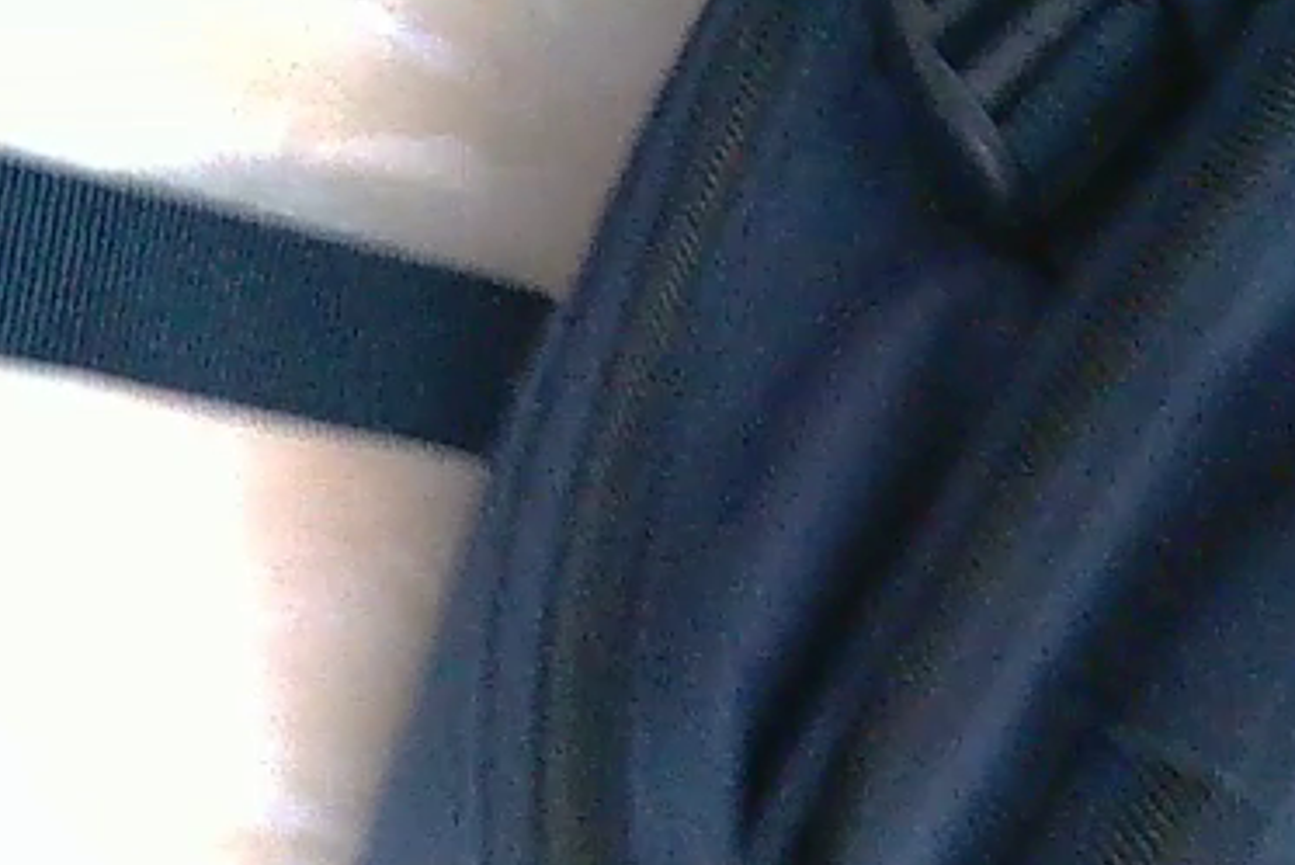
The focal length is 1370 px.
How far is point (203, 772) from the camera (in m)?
0.19
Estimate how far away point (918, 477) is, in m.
0.16
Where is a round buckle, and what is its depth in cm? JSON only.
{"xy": [1015, 19], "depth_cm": 16.2}
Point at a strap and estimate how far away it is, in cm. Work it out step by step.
Pixel: (92, 276)
Opposite edges: (111, 380), (149, 192)
Size in the image = √((149 − 111)² + (380 − 192)²) = 192 px
True size ≈ 2.4 cm
Distance from the camera = focal length × true size ÷ size in the image = 1370 × 2.4 ÷ 192 = 17.1 cm
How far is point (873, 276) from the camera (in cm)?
16.1
